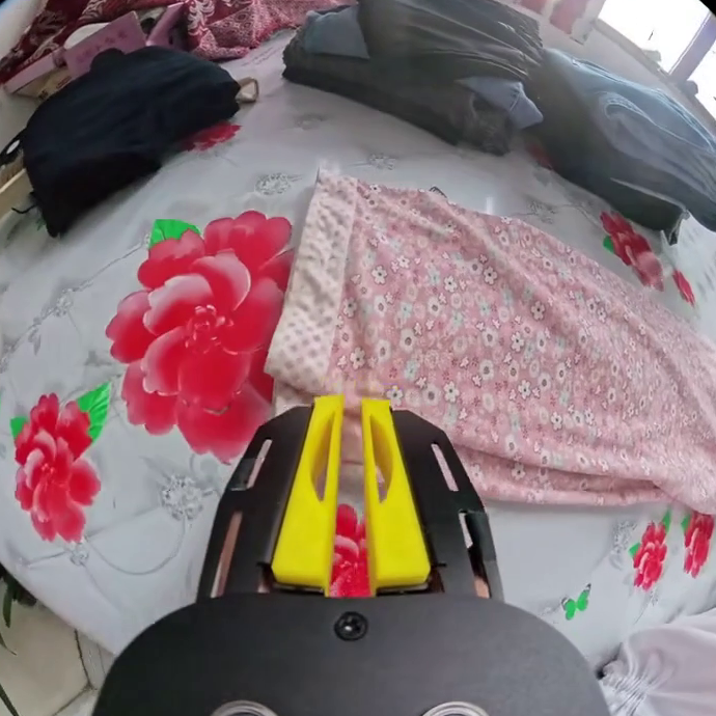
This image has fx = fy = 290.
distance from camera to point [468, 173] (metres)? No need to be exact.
0.27
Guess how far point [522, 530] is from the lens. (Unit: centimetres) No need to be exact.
16
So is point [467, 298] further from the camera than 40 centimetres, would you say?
No
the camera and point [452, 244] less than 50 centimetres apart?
Yes
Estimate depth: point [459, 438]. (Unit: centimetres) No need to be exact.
17
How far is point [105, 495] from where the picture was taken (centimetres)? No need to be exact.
14
